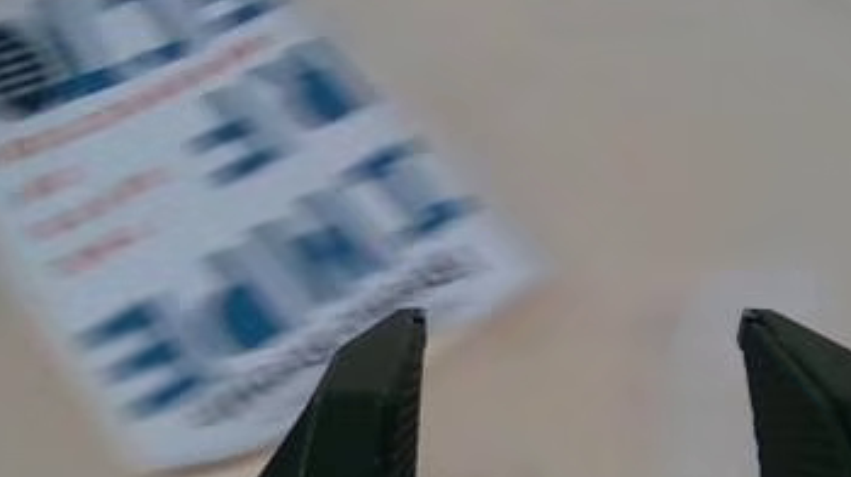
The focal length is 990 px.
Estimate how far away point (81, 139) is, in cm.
34.5
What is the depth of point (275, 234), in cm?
33.7
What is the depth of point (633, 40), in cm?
38.8
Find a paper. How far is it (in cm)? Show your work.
Position in the image: (181, 171)
Endpoints: (9, 282), (359, 76)
Size in pixels = sqrt((359 - 9)^2 + (282 - 76)^2) = 406 px
Physical size: about 14.1 cm
Depth = focal length * physical size / size in pixels = 990 * 14.1 / 406 = 34.4 cm
